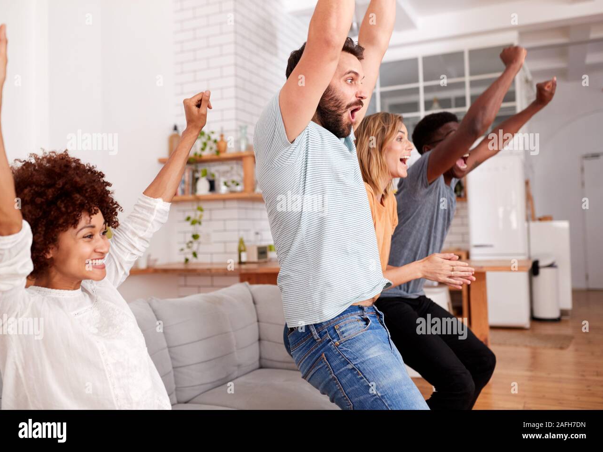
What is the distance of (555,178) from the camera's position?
8549mm

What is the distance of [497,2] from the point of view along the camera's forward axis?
5.39 m

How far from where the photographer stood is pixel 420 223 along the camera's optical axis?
6.30 ft

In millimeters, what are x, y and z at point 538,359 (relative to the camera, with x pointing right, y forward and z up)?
(1779, 4045, -1000)

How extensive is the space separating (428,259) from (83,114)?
326cm

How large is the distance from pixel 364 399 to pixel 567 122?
28.1ft

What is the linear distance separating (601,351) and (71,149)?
428cm

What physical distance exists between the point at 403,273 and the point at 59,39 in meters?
3.30

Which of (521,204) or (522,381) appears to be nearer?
(522,381)

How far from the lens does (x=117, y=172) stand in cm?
425

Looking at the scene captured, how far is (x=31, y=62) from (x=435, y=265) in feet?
10.6

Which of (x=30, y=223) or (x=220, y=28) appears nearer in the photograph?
(x=30, y=223)

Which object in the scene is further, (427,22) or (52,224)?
(427,22)

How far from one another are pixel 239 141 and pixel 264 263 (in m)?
1.13

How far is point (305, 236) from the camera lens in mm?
1133

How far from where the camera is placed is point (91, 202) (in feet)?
3.59

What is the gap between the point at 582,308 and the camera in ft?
21.4

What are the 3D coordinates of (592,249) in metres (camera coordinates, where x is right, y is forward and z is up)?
(4.54, 8.39, -0.37)

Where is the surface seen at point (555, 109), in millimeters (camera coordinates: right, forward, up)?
(3980, 8440, 1827)

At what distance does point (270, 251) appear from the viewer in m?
4.63

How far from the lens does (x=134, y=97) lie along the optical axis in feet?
14.8
